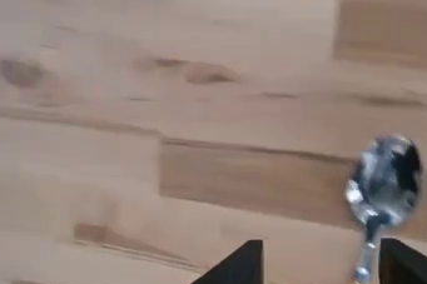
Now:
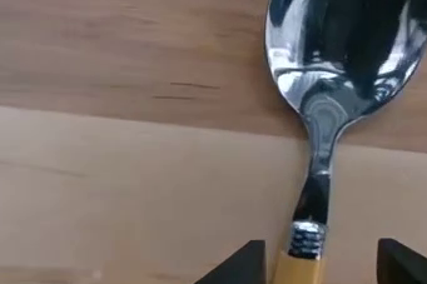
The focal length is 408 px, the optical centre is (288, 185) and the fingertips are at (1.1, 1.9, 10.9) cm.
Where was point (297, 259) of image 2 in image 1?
out of view
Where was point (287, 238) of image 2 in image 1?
[350, 276]
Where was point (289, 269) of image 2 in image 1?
out of view
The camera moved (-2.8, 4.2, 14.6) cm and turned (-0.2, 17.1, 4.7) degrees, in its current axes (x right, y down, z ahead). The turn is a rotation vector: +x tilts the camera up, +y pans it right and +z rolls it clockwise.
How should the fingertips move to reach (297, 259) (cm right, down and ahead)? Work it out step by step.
Same point in image 1: out of view, so can't triangulate
Depth ≈ 12.0 cm
Right of the camera = (x - centre x) * depth / focal length = (297 - 288) * 12.0 / 408 = 0.3 cm
Down from the camera = (y - centre y) * depth / focal length = (259 - 185) * 12.0 / 408 = 2.2 cm
From the fingertips = (right, down, depth) - fingertips = (0.3, 2.2, 12.0) - (1.1, 1.9, 10.9) = (-0.8, 0.3, 1.1) cm
Would closing now pinch that exact spot? maybe
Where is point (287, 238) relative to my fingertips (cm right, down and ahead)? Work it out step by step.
Same point in image 1: (350, 276)
Lens distortion: too large to triangulate
Depth ≈ 12.3 cm
Right of the camera = (x - centre x) * depth / focal length = (287 - 288) * 12.3 / 408 = 0.0 cm
Down from the camera = (y - centre y) * depth / focal length = (238 - 185) * 12.3 / 408 = 1.6 cm
From the fingertips = (right, down, depth) - fingertips = (0.0, 1.6, 12.3) - (1.1, 1.9, 10.9) = (-1.1, -0.3, 1.4) cm
Would closing now pinch that exact spot? maybe
